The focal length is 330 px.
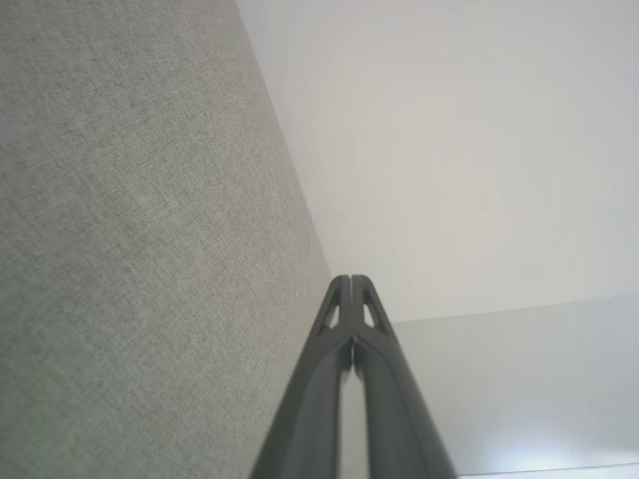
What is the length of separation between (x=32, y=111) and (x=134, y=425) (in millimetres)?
143

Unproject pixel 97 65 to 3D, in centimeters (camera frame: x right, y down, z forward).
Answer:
(-10.9, -8.6, 16.6)

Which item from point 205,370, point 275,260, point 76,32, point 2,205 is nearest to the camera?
point 2,205

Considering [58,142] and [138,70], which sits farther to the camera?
[138,70]

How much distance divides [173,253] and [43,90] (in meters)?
0.09

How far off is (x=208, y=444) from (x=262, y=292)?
109mm

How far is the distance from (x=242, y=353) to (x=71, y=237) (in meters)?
0.13

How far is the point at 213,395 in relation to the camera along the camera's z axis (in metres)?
0.21

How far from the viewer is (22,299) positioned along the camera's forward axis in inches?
5.01

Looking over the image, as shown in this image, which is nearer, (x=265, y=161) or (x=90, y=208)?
(x=90, y=208)

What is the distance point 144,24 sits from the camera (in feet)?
0.66

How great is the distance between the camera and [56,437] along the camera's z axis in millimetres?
132

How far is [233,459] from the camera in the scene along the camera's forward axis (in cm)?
21.5

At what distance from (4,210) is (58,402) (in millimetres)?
76

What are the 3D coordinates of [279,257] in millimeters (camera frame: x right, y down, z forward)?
(-37, 17, 317)

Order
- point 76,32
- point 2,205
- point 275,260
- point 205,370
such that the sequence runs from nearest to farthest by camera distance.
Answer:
1. point 2,205
2. point 76,32
3. point 205,370
4. point 275,260

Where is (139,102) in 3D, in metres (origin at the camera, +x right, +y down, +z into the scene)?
(-0.100, -0.077, 0.188)

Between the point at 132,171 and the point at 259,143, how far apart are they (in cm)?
16.9

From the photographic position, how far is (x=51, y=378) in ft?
0.44

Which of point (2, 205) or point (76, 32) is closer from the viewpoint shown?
point (2, 205)

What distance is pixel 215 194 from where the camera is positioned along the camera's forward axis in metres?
0.24

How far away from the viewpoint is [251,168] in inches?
11.73

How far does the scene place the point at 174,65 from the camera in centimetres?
22.2
